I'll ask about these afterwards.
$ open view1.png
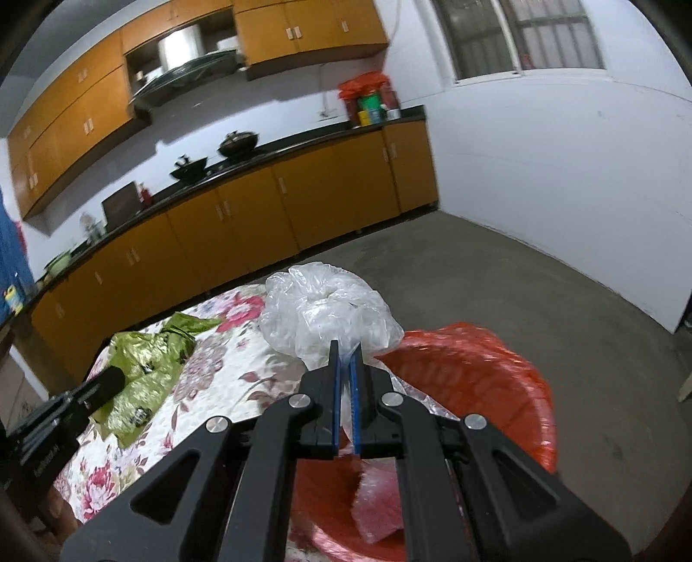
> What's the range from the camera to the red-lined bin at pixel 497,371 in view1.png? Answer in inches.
10.1 inches
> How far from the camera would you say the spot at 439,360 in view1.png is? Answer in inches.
12.3 inches
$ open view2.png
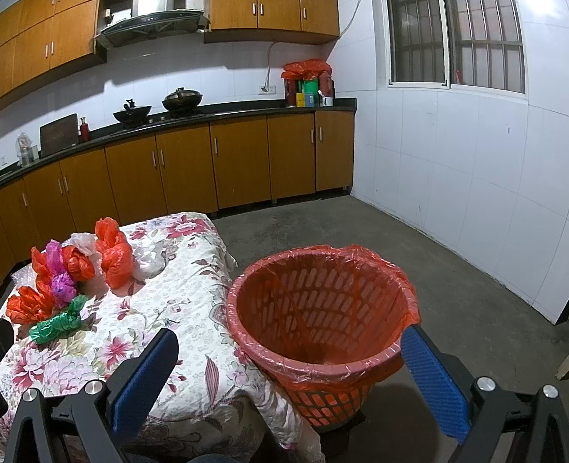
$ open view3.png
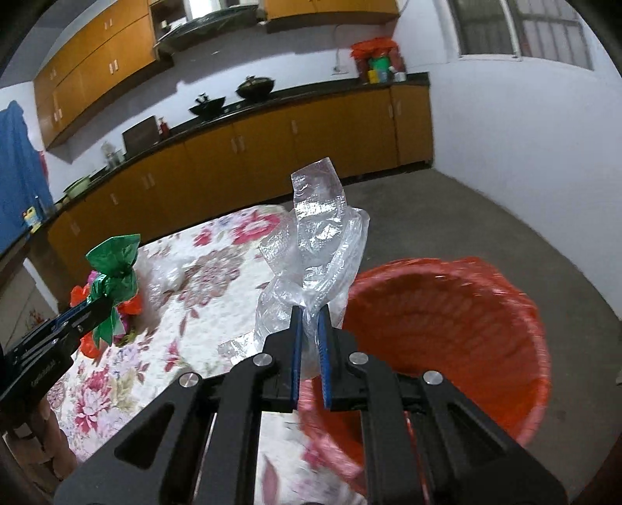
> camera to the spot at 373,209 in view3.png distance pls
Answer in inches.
57.9 inches
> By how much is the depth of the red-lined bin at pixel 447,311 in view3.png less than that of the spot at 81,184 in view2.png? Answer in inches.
46.0 inches
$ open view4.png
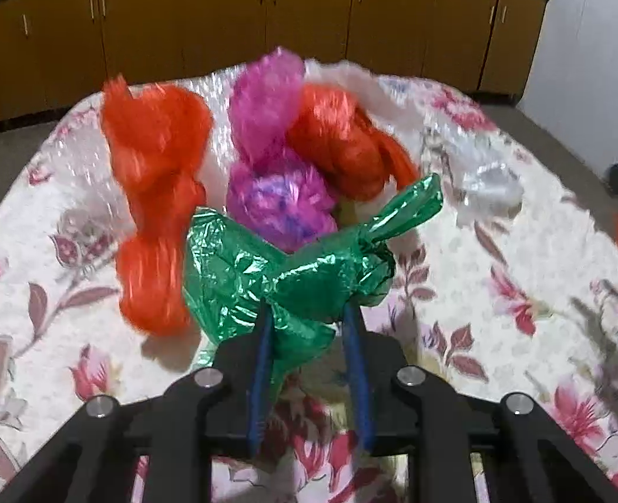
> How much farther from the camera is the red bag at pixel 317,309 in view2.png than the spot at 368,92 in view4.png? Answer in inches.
12.9 inches
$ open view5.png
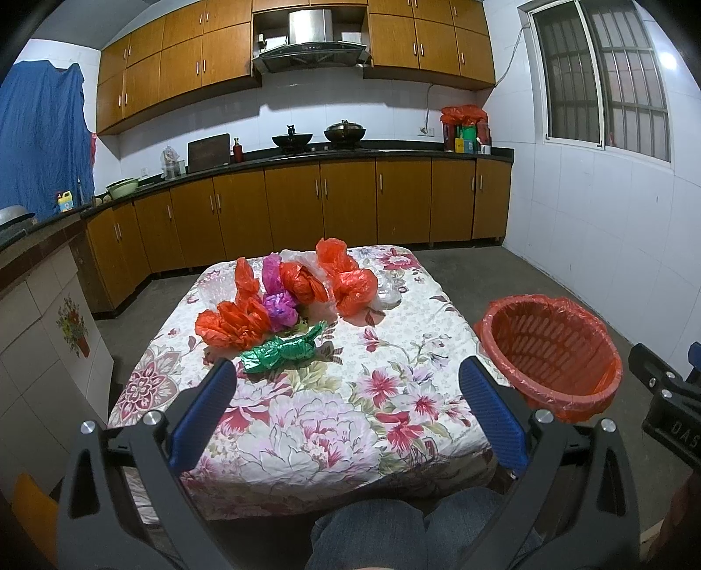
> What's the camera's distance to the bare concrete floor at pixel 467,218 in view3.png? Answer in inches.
46.9 inches
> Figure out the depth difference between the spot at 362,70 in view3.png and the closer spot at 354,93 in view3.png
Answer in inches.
9.4 inches
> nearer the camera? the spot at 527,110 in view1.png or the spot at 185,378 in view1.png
The spot at 185,378 in view1.png
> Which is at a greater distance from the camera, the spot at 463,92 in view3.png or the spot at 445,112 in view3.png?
The spot at 445,112 in view3.png
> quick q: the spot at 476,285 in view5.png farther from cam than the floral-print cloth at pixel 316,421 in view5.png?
Yes
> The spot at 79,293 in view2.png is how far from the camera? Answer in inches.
14.8 inches
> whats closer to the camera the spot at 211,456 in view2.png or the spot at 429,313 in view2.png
The spot at 211,456 in view2.png
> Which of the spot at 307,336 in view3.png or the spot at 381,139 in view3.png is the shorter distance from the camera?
The spot at 307,336 in view3.png
